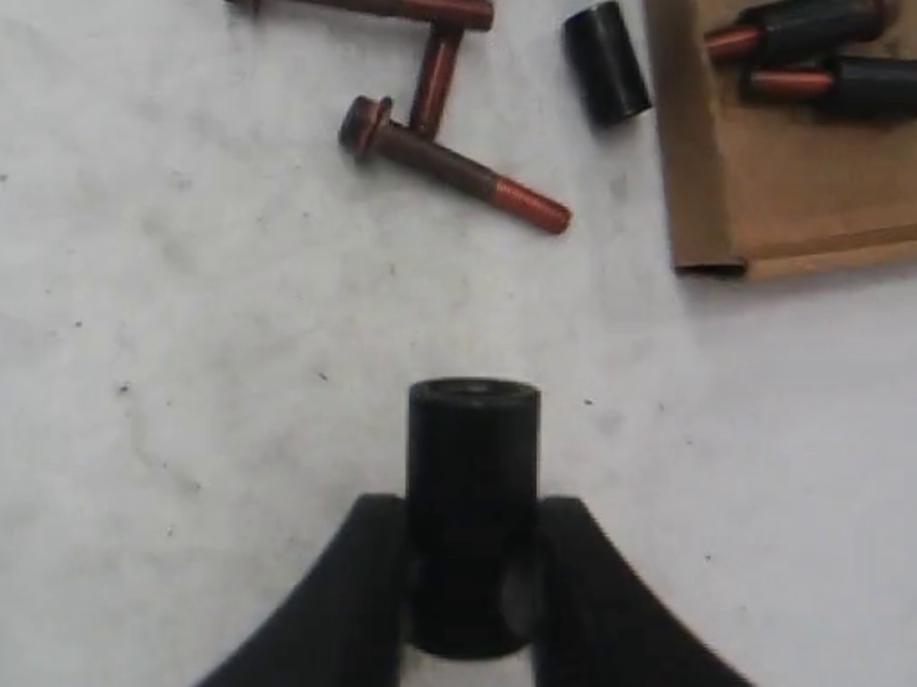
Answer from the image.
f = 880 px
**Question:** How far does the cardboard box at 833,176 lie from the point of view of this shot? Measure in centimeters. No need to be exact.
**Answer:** approximately 30cm

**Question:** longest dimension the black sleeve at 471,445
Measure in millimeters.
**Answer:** approximately 35mm

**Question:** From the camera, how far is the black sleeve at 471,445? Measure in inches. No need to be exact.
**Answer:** approximately 4in

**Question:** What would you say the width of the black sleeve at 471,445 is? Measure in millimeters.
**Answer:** approximately 16mm

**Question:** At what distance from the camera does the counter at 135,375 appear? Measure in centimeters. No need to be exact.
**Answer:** approximately 24cm

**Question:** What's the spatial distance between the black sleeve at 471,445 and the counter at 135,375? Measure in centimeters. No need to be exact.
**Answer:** approximately 16cm

